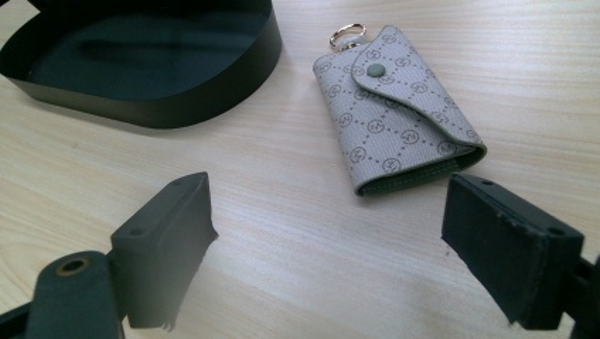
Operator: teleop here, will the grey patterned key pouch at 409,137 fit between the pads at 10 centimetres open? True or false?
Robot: true
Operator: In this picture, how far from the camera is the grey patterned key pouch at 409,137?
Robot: 15.3 centimetres, roughly.
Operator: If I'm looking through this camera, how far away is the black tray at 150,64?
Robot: It's 27.9 centimetres away.
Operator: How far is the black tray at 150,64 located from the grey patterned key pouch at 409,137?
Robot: Somewhere around 24.2 centimetres.
